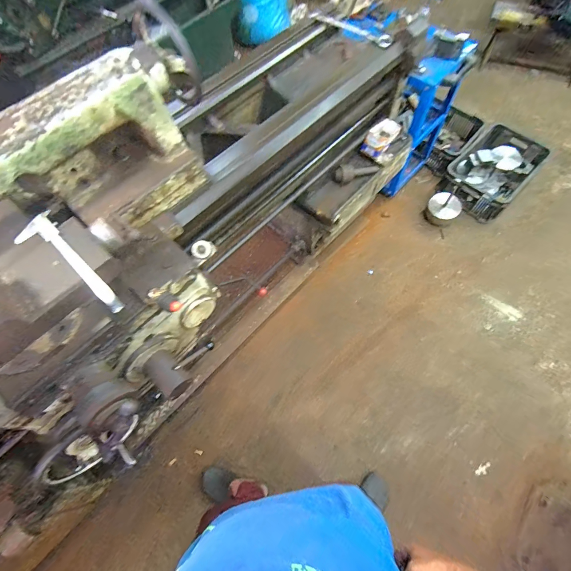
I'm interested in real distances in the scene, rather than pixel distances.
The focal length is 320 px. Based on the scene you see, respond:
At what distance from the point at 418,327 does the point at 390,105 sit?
0.992 metres

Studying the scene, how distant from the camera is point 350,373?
4.877 ft

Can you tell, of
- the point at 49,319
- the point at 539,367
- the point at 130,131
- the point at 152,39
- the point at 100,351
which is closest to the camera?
the point at 49,319

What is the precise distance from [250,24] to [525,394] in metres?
2.848

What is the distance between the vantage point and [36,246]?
2.053 ft

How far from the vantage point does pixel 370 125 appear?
1291 mm

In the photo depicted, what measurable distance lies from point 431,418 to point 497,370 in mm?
404

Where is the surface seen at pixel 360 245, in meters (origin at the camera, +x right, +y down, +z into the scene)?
(0.418, -0.224, 1.779)

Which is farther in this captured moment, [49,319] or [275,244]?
[275,244]

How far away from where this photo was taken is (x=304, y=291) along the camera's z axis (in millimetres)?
1655

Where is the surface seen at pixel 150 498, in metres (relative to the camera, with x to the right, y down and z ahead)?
(-0.561, 0.886, 1.322)

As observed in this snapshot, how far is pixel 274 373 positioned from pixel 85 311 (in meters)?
1.025

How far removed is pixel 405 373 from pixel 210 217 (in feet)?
3.660

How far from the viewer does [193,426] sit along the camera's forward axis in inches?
56.46

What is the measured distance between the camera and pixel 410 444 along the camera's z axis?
4.472 feet

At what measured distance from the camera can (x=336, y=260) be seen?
1.726 m

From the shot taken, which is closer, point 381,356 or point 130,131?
point 130,131

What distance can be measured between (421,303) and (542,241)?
2.766 ft

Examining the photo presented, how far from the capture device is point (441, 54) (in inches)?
52.08

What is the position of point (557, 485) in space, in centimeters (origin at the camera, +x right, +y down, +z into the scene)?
(104.6, 76.8, 122.3)

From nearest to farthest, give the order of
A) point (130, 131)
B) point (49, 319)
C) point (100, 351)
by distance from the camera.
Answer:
point (49, 319), point (100, 351), point (130, 131)

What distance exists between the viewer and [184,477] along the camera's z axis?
4.465 feet

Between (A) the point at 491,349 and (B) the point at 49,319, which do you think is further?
(A) the point at 491,349
